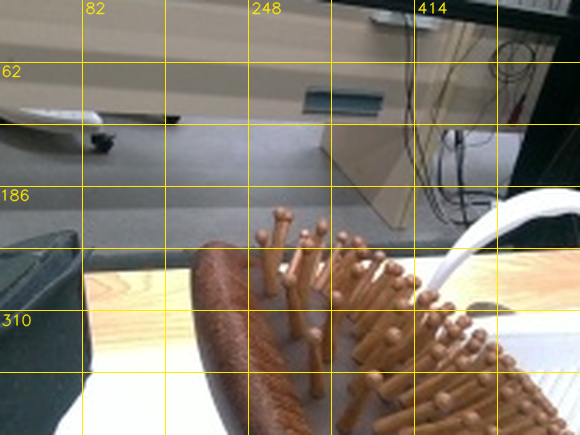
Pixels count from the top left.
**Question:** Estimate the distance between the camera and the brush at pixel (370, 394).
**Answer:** I'd say 0.11 m.

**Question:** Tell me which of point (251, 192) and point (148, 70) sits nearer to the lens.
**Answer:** Point (148, 70) is nearer.

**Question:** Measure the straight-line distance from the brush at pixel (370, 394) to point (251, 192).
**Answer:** My estimate is 1.69 m.

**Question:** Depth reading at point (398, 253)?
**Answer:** I'd estimate 1.64 m.

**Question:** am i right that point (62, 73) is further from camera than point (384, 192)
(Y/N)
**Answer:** N.

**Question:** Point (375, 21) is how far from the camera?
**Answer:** 1.38 m, roughly.

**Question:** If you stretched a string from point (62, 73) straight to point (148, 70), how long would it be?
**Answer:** That's roughly 0.17 m.

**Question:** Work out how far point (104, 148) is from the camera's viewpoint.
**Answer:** Around 1.82 m.

